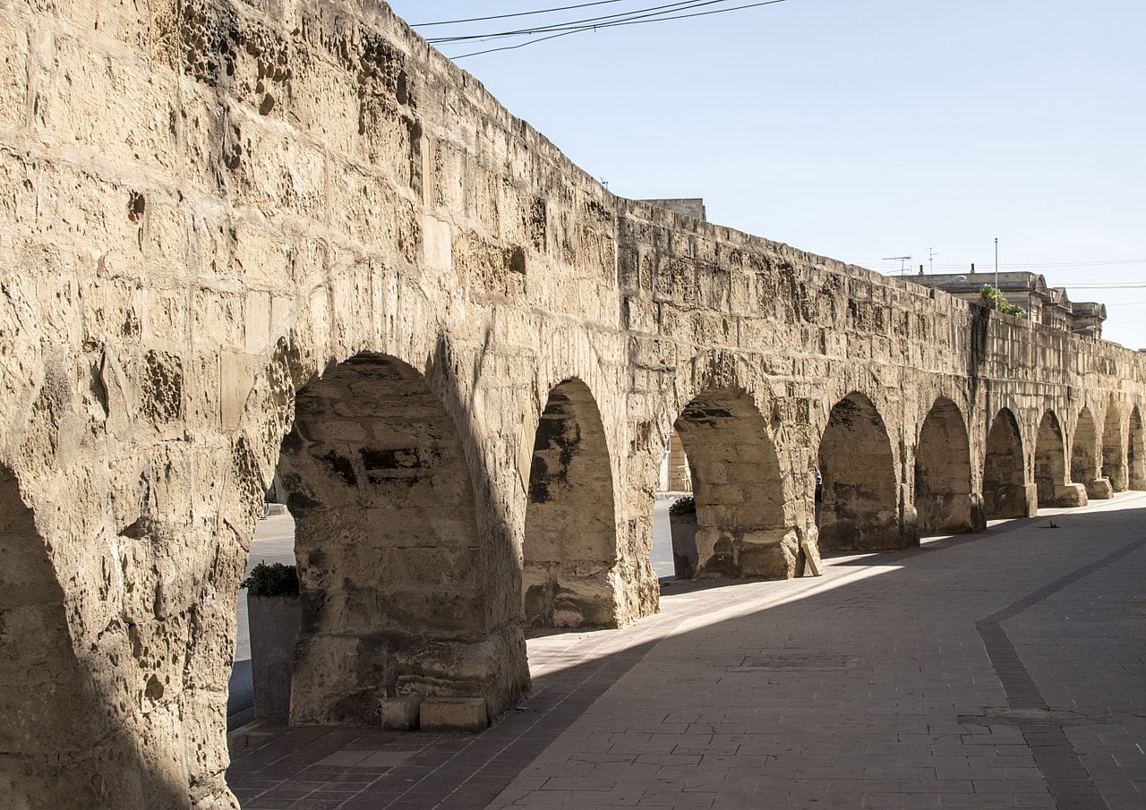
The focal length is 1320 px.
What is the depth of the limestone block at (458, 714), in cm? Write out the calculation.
Edges: (418, 714), (487, 714)
True span ≈ 31.0 cm
Span in pixels = 487 - 418 = 69 px
Distance from the camera = focal length · true span / span in pixels = 1320 · 31.0 / 69 = 593.0 cm
